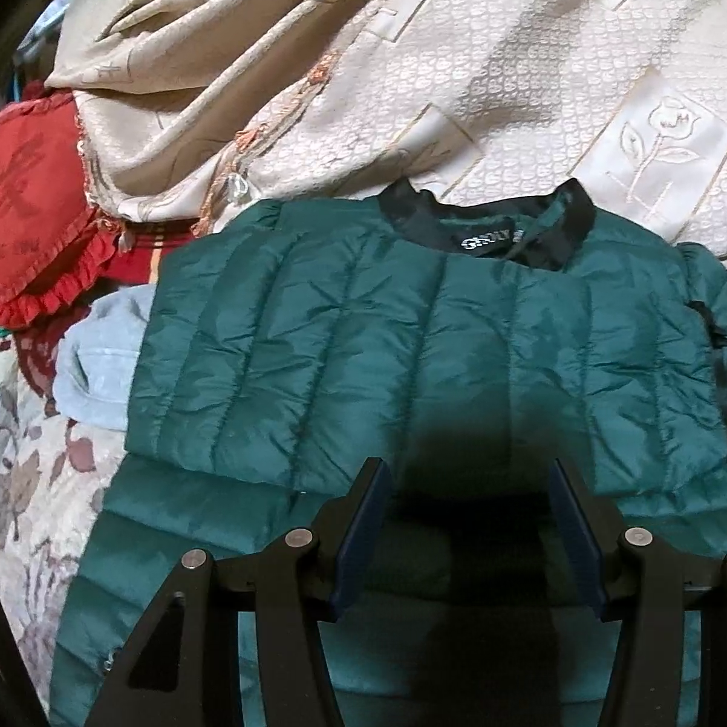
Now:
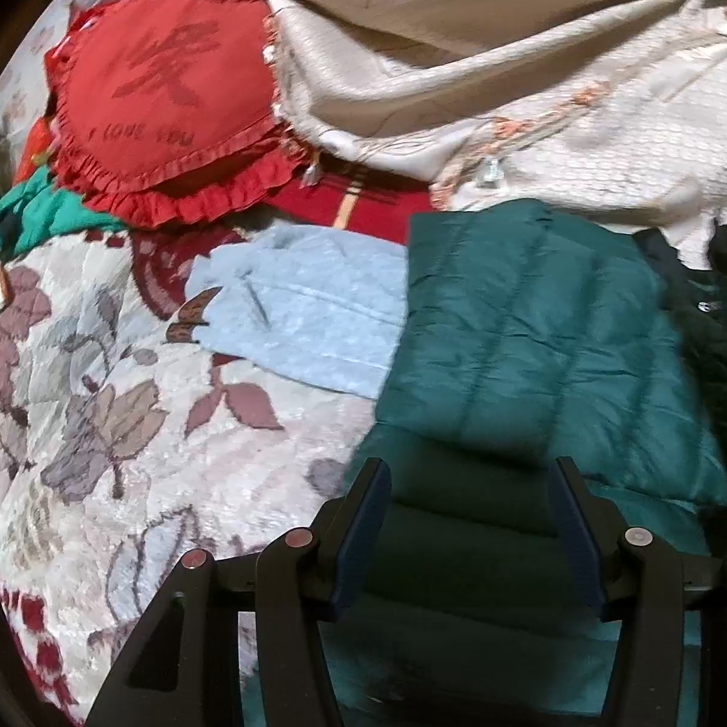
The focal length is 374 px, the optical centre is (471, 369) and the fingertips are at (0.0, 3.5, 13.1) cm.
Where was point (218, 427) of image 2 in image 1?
[64, 477]
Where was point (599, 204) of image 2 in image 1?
[327, 177]
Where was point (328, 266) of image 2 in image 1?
[116, 325]
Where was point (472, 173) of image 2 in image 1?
[225, 195]
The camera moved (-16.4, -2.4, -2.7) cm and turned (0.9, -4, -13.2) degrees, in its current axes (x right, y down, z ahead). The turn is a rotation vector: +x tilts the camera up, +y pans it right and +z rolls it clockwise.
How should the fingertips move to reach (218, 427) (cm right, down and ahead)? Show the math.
Match in image 1: (64, 477)
Lens distortion: too large to triangulate
Depth ≈ 19.4 cm
Right of the camera ≈ -15.9 cm
Down from the camera ≈ 3.7 cm
Offset = (right, down, depth) − fingertips = (-15.9, 3.7, 19.4) − (0.0, 3.5, 13.1) = (-15.9, 0.2, 6.3) cm
Between the fingers? no
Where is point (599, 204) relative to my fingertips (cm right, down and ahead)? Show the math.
Match in image 1: (327, 177)
Lens distortion: too large to triangulate
Depth ≈ 27.9 cm
Right of the camera ≈ 10.8 cm
Down from the camera ≈ -13.8 cm
Offset = (right, down, depth) − fingertips = (10.8, -13.8, 27.9) − (0.0, 3.5, 13.1) = (10.8, -17.3, 14.8) cm
Between the fingers? no
